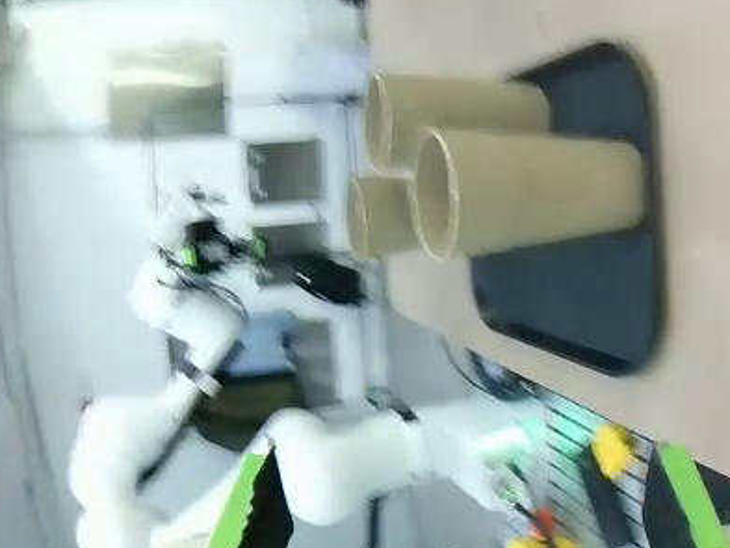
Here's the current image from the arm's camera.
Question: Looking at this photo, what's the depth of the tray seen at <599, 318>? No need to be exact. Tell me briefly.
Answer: 21 inches from the camera.

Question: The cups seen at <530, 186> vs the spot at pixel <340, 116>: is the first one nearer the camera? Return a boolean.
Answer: true

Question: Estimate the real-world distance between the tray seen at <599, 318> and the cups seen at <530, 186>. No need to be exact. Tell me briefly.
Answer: Best guess: 7 inches.

